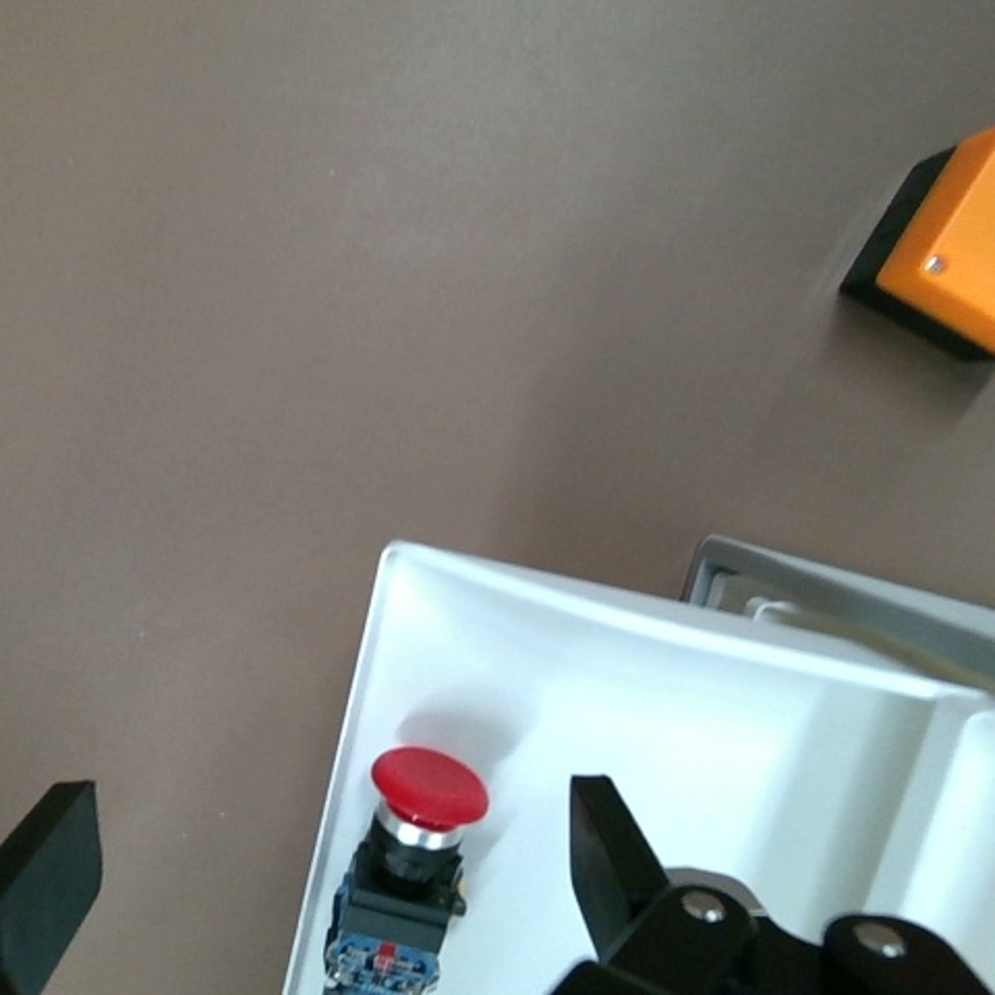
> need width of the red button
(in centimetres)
3.6
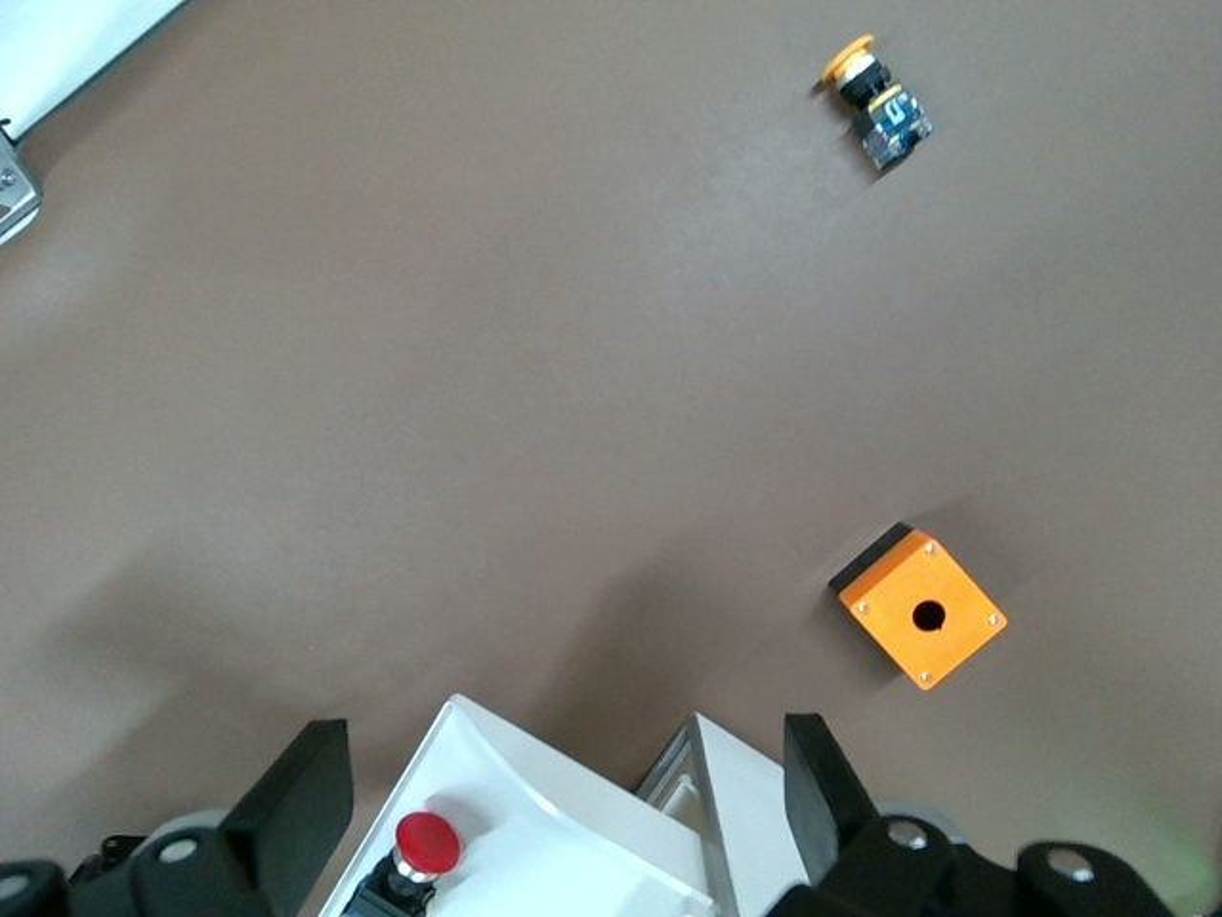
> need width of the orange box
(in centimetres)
9.5
